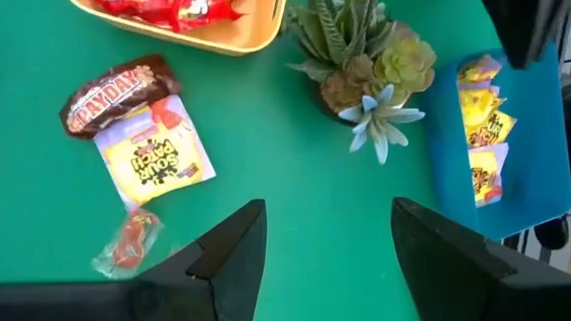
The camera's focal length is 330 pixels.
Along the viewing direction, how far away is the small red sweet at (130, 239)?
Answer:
29.1 centimeters
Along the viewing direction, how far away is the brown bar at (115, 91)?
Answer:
26.2 centimeters
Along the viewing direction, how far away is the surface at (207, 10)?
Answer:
27.0 centimeters
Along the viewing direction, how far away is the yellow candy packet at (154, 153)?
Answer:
28.7 centimeters
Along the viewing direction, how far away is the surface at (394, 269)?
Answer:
36.4 centimeters
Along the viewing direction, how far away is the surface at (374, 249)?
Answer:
35.6 centimeters
